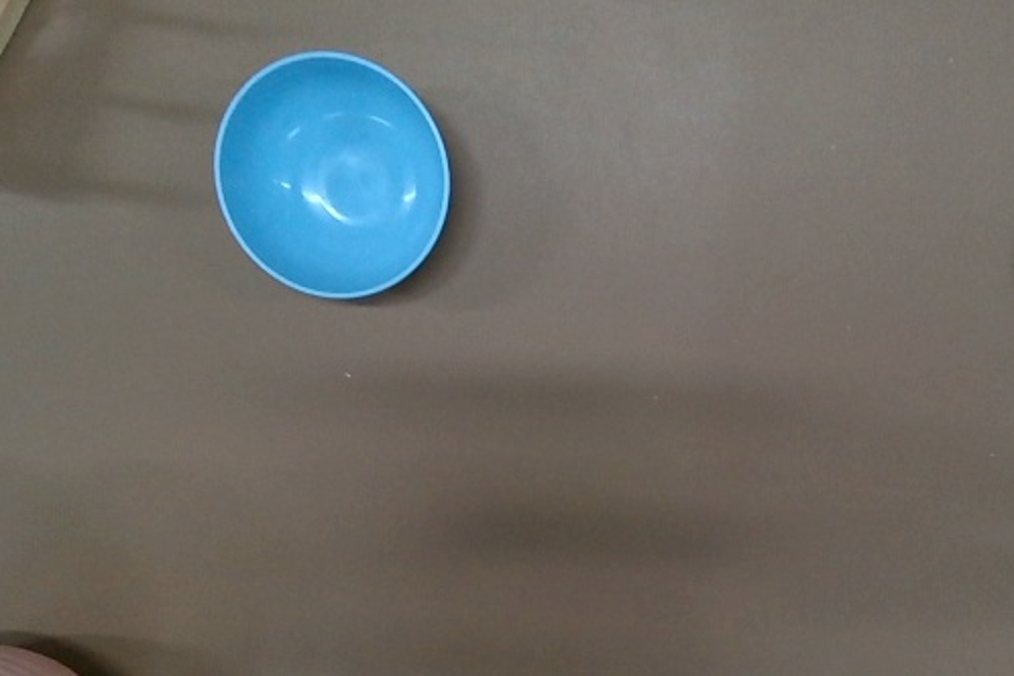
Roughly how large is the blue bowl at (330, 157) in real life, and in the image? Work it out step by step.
Actual size: about 13.4 cm
Edges: (331, 53), (331, 296)
Apparent size = 296 - 53 = 243 px
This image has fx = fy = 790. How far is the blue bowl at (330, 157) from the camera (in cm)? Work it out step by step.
Distance from the camera = focal length * actual size / apparent size = 790 * 13.4 / 243 = 43.6 cm
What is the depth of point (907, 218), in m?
0.494
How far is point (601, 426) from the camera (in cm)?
53.2
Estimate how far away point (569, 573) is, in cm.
56.0
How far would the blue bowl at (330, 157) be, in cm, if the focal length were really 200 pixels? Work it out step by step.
Distance from the camera = focal length * actual size / apparent size = 200 * 13.4 / 243 = 11.0 cm
